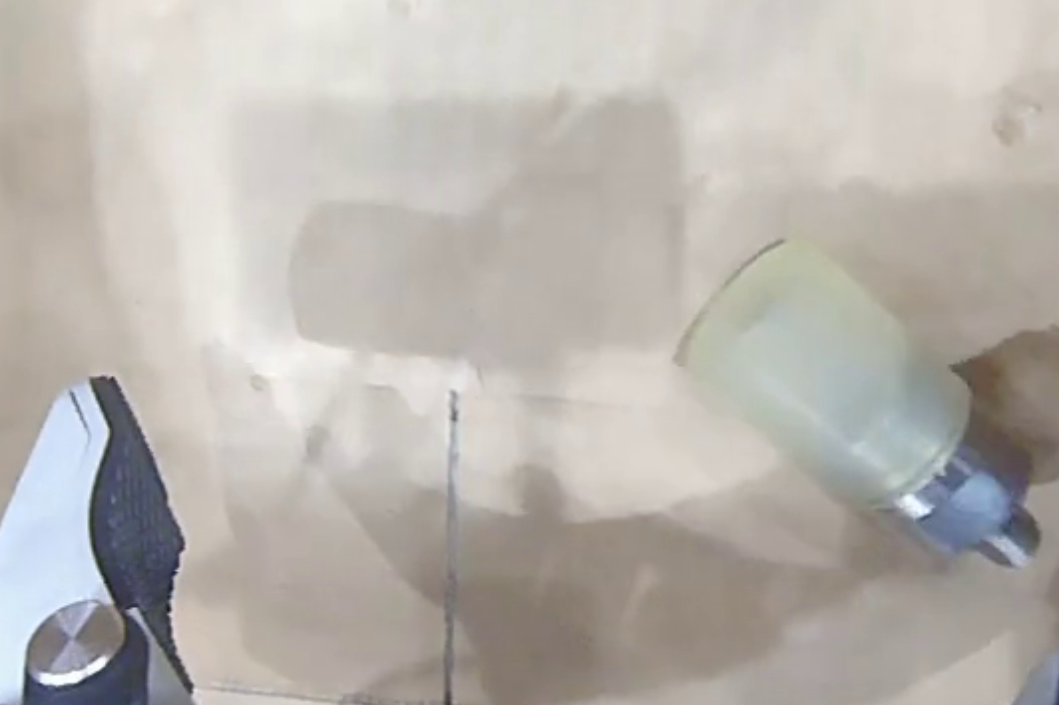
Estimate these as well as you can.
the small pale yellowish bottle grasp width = 2.6 cm
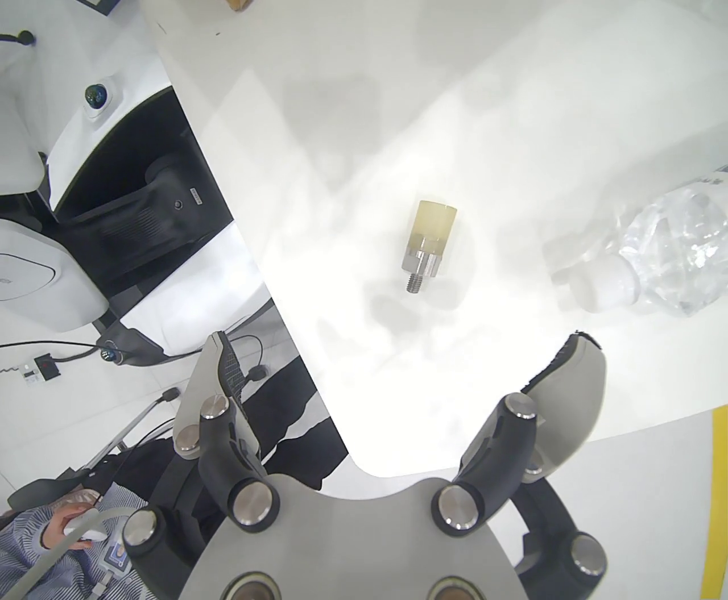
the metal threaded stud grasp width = 2.6 cm
